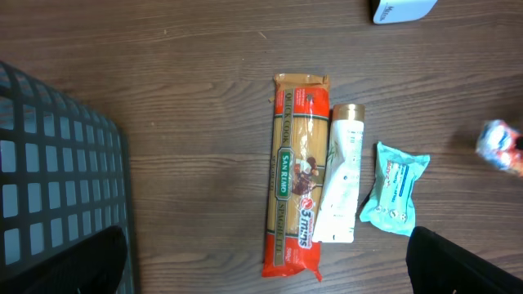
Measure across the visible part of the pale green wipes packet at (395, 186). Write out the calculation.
True size ≈ 12.4 cm
Edges: (384, 231), (404, 153)
Size in the image = √((404 − 384)² + (231 − 153)²) = 81 px
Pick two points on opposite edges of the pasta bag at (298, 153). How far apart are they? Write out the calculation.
True size ≈ 30.9 cm
Edges: (291, 274), (304, 74)
Size in the image = √((304 − 291)² + (274 − 74)²) = 200 px
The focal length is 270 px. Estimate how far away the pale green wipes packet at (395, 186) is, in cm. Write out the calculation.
Distance from the camera = focal length × true size ÷ size in the image = 270 × 12.4 ÷ 81 = 41.3 cm
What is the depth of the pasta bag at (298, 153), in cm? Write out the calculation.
Distance from the camera = focal length × true size ÷ size in the image = 270 × 30.9 ÷ 200 = 41.7 cm
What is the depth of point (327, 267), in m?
0.42
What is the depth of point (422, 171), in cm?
40.0
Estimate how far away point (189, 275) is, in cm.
43.5
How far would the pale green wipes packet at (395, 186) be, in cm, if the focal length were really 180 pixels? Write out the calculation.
Distance from the camera = focal length × true size ÷ size in the image = 180 × 12.4 ÷ 81 = 27.6 cm
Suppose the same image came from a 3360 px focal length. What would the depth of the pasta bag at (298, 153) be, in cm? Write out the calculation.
Distance from the camera = focal length × true size ÷ size in the image = 3360 × 30.9 ÷ 200 = 519.1 cm
